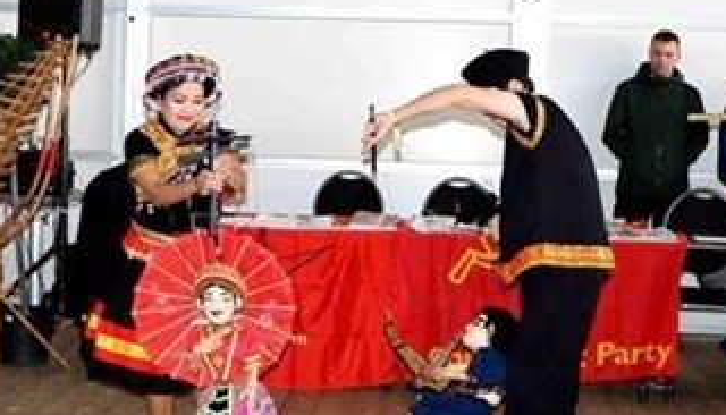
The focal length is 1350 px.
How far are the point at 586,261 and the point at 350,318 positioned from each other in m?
1.84

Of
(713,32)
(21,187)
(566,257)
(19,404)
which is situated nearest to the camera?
(566,257)

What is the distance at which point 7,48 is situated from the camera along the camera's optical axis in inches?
261

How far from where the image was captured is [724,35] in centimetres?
810

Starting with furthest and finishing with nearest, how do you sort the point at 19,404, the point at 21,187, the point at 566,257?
the point at 21,187 > the point at 19,404 > the point at 566,257

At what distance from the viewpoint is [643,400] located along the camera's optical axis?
612cm

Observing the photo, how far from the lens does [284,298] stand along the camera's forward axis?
4.07 m

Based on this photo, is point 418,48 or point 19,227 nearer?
point 19,227

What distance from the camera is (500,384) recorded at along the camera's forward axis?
172 inches

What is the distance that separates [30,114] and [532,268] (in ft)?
9.04

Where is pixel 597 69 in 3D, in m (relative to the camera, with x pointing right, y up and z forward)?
(1.40, 0.83, 8.12)

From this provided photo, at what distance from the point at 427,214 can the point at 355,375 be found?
4.49 feet

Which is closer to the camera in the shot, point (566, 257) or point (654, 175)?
point (566, 257)

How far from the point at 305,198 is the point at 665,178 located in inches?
83.8

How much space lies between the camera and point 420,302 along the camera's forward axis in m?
5.89

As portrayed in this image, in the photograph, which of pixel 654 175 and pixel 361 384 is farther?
pixel 654 175

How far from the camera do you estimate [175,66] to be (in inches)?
162

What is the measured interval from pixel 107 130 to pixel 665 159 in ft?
10.9

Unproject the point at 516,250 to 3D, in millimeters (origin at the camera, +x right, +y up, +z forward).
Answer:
(489, -138, 4359)

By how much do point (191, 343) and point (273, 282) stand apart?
306mm

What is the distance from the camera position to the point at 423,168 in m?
8.18

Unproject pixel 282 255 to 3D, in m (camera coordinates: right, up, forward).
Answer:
(-0.35, -0.20, 5.79)

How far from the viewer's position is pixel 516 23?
26.4 ft
